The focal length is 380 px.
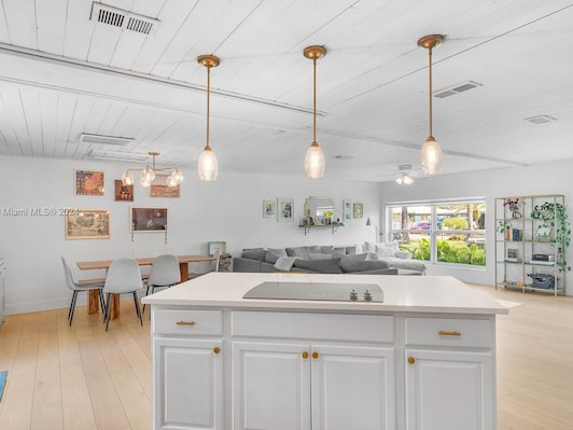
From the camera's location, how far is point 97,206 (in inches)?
239

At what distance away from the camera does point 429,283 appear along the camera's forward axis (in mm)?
2566

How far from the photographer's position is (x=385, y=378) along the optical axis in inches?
76.7

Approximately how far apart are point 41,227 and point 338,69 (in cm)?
524

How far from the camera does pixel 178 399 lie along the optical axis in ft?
6.96

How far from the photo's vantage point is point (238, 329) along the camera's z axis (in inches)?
81.8

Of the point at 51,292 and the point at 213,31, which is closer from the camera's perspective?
the point at 213,31

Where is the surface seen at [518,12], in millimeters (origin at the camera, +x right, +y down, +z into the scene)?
(1138, -993, 1836)

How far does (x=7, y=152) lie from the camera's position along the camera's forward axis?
5.22 meters

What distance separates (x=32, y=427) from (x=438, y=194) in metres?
8.00

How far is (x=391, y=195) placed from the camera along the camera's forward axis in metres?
9.52

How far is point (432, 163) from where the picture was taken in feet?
7.19

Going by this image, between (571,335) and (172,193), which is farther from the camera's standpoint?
(172,193)

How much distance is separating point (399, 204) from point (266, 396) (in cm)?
797

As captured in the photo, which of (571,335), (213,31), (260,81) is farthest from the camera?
(571,335)

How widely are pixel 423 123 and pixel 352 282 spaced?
6.96 feet

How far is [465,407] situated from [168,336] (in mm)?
1601

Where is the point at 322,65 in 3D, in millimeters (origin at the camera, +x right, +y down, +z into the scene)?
(234, -971, 2430)

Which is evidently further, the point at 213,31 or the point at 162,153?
the point at 162,153

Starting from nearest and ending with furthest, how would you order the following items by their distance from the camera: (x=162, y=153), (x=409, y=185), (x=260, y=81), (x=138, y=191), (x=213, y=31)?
(x=213, y=31) < (x=260, y=81) < (x=162, y=153) < (x=138, y=191) < (x=409, y=185)

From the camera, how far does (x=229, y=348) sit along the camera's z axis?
208cm

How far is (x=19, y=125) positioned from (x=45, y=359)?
91.9 inches

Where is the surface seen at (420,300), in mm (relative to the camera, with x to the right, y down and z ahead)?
(725, 460, 2037)
